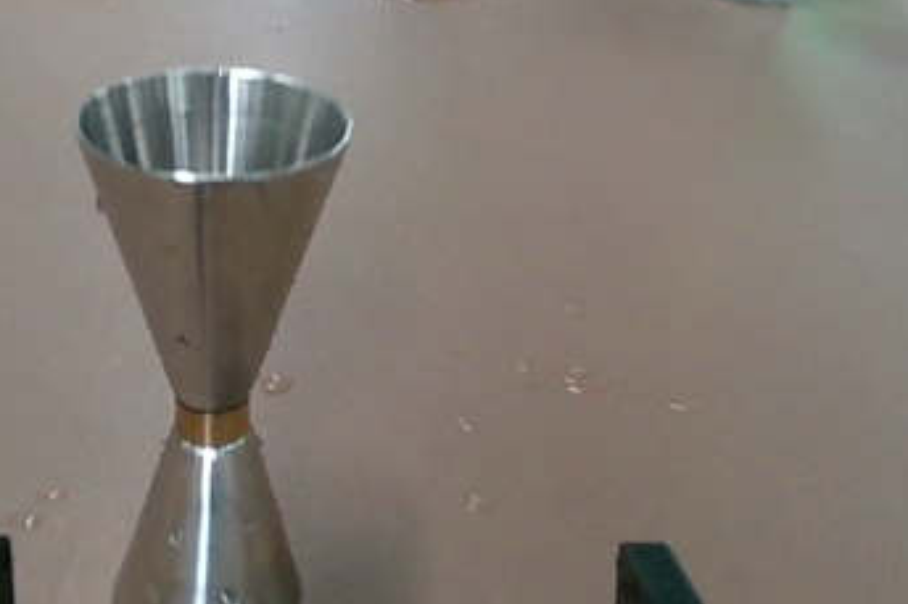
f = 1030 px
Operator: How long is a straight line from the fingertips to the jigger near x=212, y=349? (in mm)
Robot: The fingertips are 42 millimetres from the jigger near x=212, y=349.
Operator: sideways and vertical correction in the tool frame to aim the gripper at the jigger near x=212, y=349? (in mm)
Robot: To center the jigger near x=212, y=349 on the tool axis, the gripper moves 21 millimetres to the left and 28 millimetres up.
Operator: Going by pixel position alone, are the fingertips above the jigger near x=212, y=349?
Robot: No.
